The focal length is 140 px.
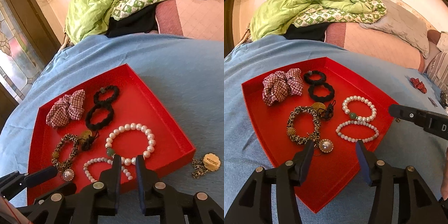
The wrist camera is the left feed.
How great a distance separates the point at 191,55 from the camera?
29.7cm

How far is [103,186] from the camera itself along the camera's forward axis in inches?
2.90

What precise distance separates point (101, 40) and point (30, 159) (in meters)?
0.536

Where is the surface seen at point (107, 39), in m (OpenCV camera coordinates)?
(-0.027, -0.318, 0.541)

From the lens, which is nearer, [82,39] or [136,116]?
[136,116]

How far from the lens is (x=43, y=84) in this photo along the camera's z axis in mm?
460

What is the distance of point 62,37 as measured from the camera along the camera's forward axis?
1.019 metres

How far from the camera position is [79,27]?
1.815 feet

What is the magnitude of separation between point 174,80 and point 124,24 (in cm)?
43.8

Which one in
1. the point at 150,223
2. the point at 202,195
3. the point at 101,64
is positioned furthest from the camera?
the point at 101,64

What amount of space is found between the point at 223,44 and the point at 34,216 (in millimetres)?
541

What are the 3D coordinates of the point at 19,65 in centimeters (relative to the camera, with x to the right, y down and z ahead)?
(-68.3, -35.5, 79.5)

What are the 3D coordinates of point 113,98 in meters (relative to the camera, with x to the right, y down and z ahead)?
(0.004, -0.025, 0.265)

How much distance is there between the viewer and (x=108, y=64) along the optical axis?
1.298ft

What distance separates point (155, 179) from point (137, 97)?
0.186 meters

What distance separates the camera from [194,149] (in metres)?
0.117

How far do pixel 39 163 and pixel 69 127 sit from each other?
94 mm

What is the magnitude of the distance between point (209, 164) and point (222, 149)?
0.030 metres

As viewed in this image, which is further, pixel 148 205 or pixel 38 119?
pixel 38 119

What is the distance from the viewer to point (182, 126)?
17.7cm

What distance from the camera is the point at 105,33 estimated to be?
0.577 meters

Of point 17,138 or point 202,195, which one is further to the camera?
point 17,138

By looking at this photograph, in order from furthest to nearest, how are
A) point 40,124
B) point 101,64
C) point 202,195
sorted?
point 101,64, point 40,124, point 202,195
